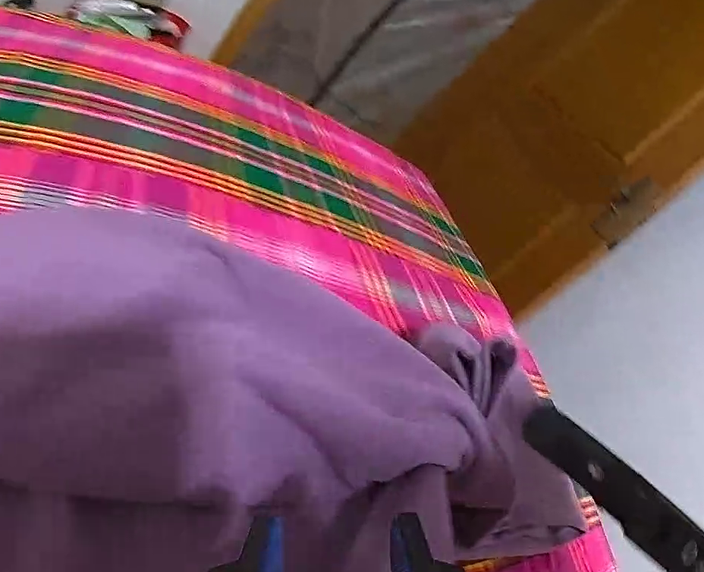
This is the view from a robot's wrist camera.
Query: From the camera, how far is the purple garment at (55, 403)? (in millimeters) Answer in JSON.
Result: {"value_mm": 124}
Query: Distance of the purple garment at (55, 403) relative to the point at (557, 50)? (in millimeters) Answer in JSON.
Result: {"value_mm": 1607}
Query: Answer this for the image: the point at (394, 33) closer to the camera than the point at (328, 494)? Answer in JSON.
Result: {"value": false}
Query: For the point at (600, 420) and the point at (557, 50), whose distance to the camera is larger? Answer in JSON.
Result: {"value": "point at (557, 50)"}
Query: distance from camera to the point at (160, 32)? (in millimeters) Answer in JSON.
Result: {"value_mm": 925}
